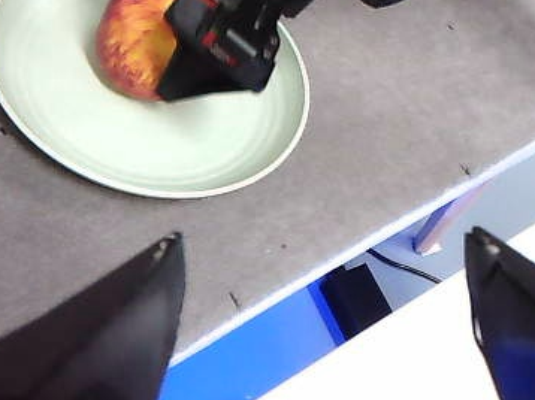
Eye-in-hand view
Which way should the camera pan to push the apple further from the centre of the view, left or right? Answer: right
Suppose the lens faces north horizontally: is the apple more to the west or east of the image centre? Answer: west
